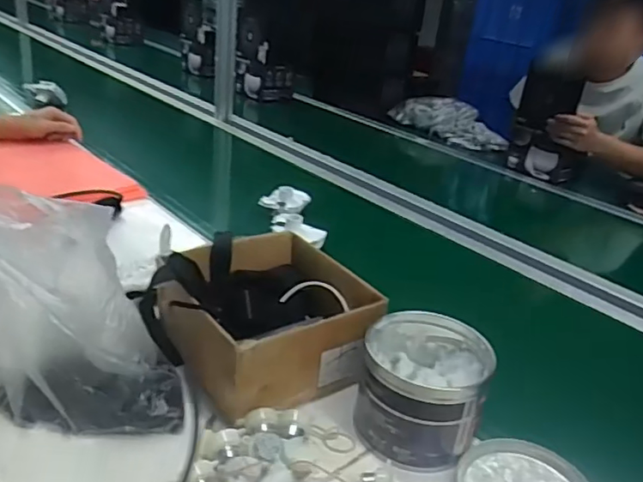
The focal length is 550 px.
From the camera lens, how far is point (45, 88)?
1493 mm

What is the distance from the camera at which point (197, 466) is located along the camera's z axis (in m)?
0.483

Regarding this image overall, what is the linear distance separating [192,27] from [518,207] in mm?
1391

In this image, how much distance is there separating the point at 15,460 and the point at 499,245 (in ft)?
2.826

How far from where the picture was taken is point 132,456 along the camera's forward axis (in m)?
0.515

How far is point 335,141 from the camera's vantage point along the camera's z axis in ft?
6.992

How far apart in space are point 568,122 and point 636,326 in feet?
1.997

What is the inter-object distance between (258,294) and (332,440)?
19.8 centimetres

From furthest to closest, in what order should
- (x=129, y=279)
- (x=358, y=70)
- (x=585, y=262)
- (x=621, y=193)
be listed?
1. (x=358, y=70)
2. (x=585, y=262)
3. (x=621, y=193)
4. (x=129, y=279)

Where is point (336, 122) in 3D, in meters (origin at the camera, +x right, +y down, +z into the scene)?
(0.060, -0.453, 2.104)

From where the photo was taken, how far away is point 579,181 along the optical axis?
138.0 centimetres

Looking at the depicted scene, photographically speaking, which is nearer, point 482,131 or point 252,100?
point 482,131

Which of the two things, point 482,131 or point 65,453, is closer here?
point 65,453

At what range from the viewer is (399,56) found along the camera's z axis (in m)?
1.694

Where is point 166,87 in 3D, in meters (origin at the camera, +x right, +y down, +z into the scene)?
(-0.545, -0.542, 1.977)

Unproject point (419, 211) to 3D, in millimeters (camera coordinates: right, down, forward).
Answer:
(209, -63, 1167)

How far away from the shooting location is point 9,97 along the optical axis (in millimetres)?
1709

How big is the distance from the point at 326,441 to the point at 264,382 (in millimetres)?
87

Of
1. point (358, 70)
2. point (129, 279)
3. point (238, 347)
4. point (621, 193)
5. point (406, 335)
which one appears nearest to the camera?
point (238, 347)

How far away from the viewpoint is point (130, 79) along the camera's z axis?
218.0 cm

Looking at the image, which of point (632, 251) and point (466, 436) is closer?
point (466, 436)

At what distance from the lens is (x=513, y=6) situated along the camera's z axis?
7.677ft

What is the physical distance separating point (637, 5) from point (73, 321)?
4.599 ft
